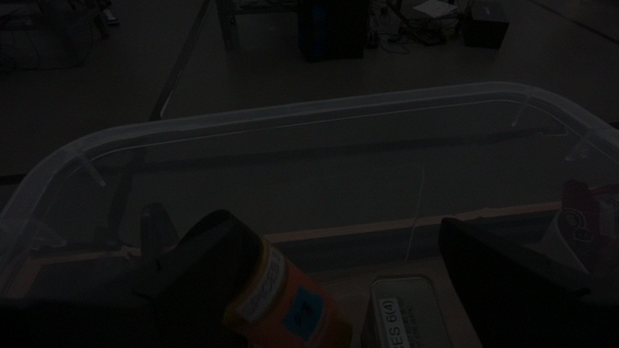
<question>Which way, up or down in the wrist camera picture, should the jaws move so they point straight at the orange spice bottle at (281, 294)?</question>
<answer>Down</answer>
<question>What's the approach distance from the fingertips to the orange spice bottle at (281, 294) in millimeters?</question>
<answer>Around 29 mm</answer>
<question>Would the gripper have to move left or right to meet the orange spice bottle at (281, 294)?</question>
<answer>Left</answer>
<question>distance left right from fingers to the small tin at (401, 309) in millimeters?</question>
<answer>Right by 32 mm</answer>
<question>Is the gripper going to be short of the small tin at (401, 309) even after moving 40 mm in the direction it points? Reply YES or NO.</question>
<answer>NO</answer>
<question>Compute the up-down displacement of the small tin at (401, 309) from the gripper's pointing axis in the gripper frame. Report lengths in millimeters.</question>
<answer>Down by 54 mm</answer>
